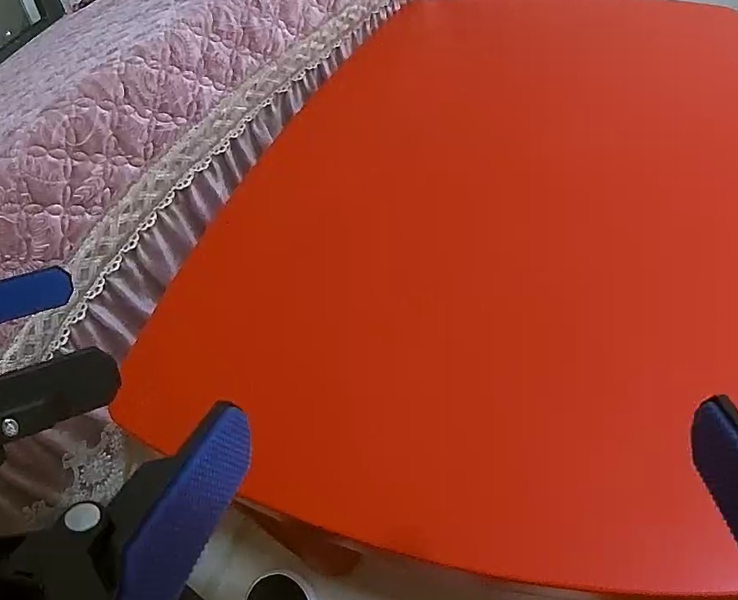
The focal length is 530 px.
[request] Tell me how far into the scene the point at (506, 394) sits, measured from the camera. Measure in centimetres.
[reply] 29.9 cm
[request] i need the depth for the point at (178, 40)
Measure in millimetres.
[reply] 437 mm
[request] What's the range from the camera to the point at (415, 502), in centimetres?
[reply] 27.4 cm
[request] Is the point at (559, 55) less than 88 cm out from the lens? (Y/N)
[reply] Y
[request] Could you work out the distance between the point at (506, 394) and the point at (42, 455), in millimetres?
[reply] 421 mm
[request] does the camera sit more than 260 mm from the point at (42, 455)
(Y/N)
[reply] Y
